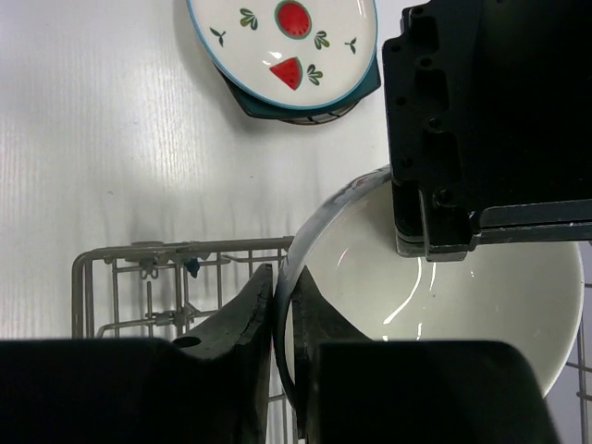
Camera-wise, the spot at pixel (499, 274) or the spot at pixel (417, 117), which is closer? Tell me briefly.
Should be the spot at pixel (417, 117).
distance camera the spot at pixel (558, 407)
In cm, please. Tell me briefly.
Estimated at 47.8 cm.
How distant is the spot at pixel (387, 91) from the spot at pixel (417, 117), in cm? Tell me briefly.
Around 1.5 cm.
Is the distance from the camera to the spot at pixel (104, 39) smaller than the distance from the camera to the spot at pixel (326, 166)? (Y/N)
Y
